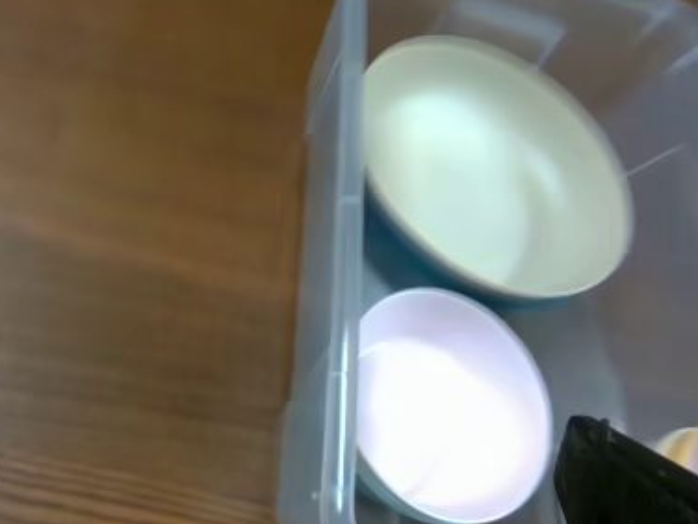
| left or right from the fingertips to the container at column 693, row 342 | right |
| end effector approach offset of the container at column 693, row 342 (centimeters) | 25 |
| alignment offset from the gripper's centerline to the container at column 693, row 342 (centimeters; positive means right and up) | [27, -16] |
